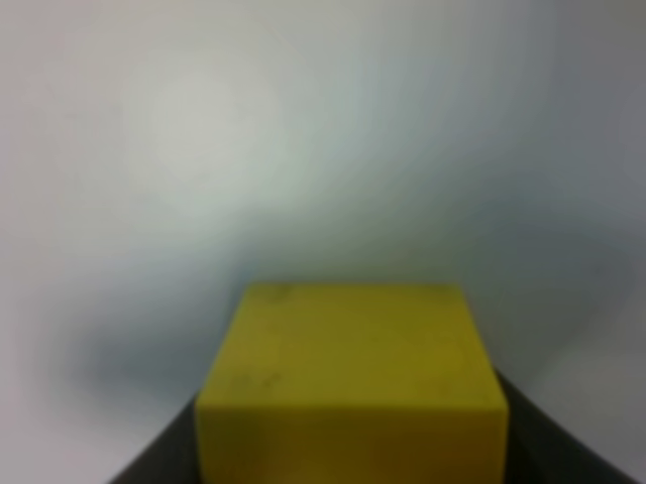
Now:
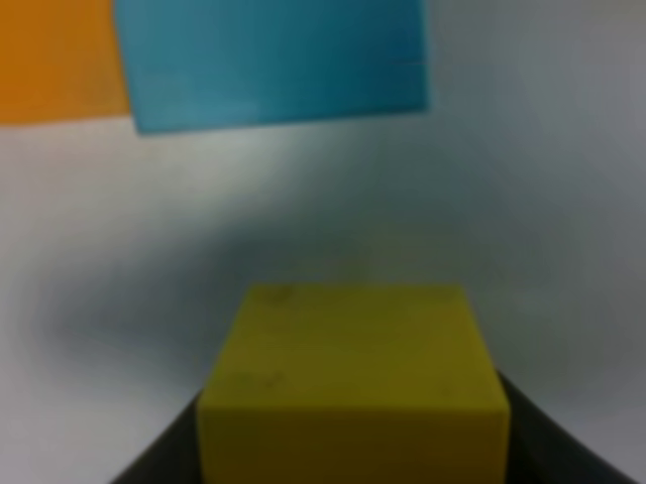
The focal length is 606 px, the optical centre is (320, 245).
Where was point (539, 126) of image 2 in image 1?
out of view
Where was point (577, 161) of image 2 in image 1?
out of view
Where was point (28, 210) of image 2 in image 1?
out of view
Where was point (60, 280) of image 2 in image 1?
out of view
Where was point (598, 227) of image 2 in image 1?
out of view
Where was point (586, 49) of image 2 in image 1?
out of view
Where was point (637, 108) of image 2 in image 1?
out of view
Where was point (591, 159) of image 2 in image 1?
out of view
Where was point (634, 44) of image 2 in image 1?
out of view
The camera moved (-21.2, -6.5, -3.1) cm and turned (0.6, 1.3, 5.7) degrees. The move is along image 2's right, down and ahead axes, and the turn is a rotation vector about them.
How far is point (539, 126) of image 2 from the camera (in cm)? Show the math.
Same point in image 1: out of view, so can't triangulate
Depth by eye ≈ 10.3 cm
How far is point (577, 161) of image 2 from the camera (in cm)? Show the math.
Same point in image 1: out of view, so can't triangulate
Depth by eye ≈ 10.4 cm
